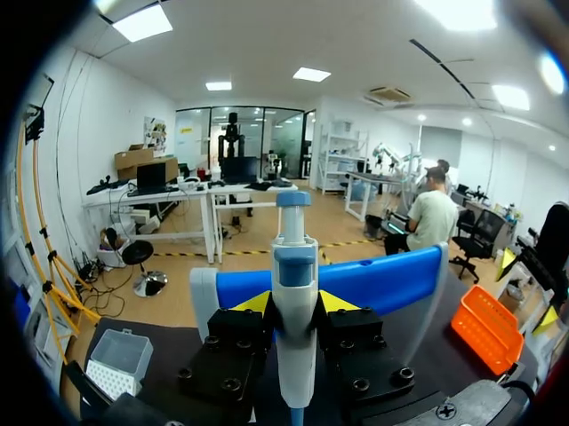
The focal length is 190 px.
Next: depth of point column 213, row 154 minus depth of point column 333, row 246. (Unit: meters) Format: JSON

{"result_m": 2.79}

Please report the distance between the lens and point column 316, row 92. (Unit: meters) Format: JSON

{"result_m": 3.93}

Please verify whether the lens is less than 0.8 meters from point column 245, row 268. Format: JSON

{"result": false}

From where this photo was taken, how far away is point column 416, row 119 in meters? Format: JSON

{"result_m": 3.93}

I'd like to know which is nearer the camera: point column 389, row 309 or point column 300, row 106. Format: JSON

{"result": "point column 389, row 309"}

Distance between point column 213, row 154 and point column 416, row 119 please
(Unit: meters) Format: JSON

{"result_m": 6.05}

